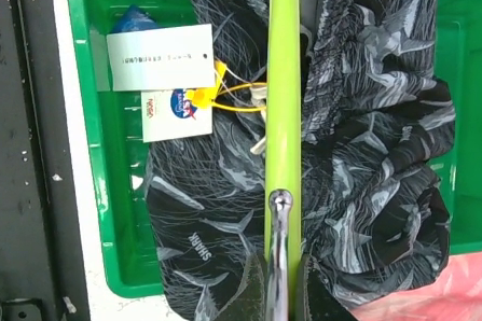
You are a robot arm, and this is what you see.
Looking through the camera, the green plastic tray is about 402 mm away.
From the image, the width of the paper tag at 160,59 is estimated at 46 mm.
